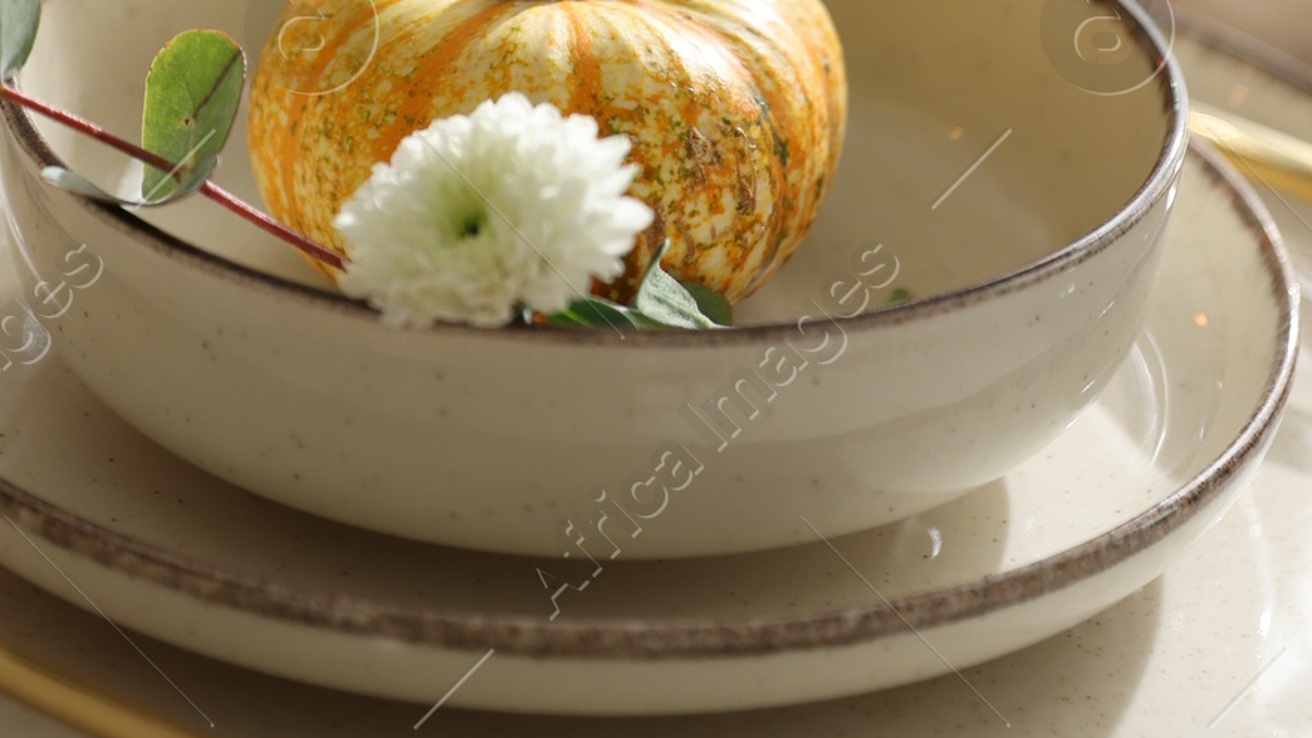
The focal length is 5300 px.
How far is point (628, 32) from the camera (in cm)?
67.8
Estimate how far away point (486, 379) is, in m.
0.631
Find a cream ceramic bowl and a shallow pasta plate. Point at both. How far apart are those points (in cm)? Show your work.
Cream ceramic bowl: at (631, 427), depth ≈ 63.1 cm
Shallow pasta plate: at (506, 616), depth ≈ 64.1 cm
Difference across the image ≈ 2.9 cm
Depth difference = 64.1 − 63.1 = 1.0 cm
Total distance = √(difference across the image² + depth difference²) = √(2.9² + 1.0²) = 3.1 cm
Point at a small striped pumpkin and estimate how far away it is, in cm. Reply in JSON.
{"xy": [570, 46], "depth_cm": 67.6}
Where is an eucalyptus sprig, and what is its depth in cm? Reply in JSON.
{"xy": [173, 112], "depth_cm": 66.8}
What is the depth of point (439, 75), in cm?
67.2
